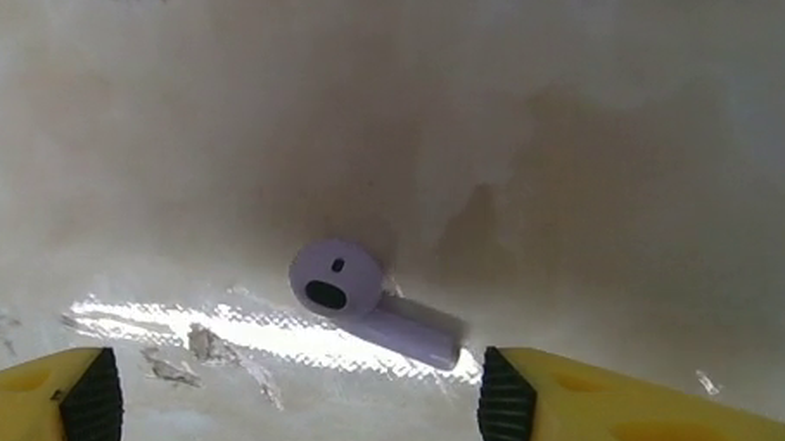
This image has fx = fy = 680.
<question>Along the tool's pointing axis, how far past the tip is the lilac earbud in m? No need to be exact. Tell me briefly.</question>
<answer>About 0.02 m.</answer>
